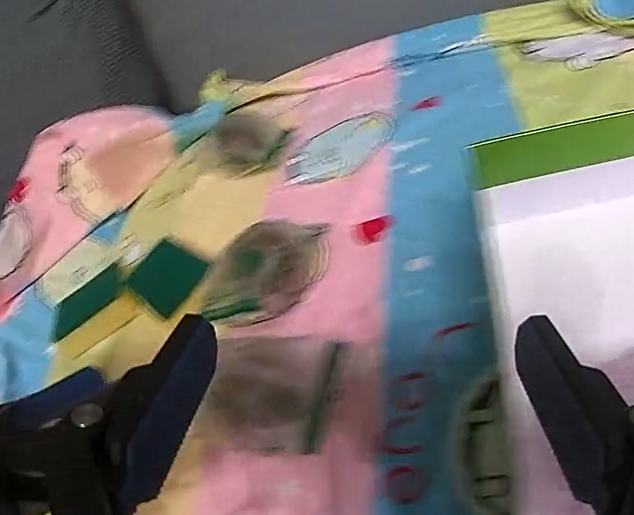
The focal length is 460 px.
- distance from camera to the green box at <614, 141> (cm): 22.0
- range pixel <116, 296> to pixel <292, 468> (cm): 22.8
- Distance (pixel <371, 247>, pixel <473, 215>) (cm): 7.6
- point-to-point distance pixel <514, 265>–the green box at <614, 141> (cm): 9.7
- pixel <292, 468> distance to camera (cm): 24.6
- estimated depth of pixel <116, 296> (cm): 38.3
- pixel <614, 417> to pixel <206, 465> straight line (cm): 25.9
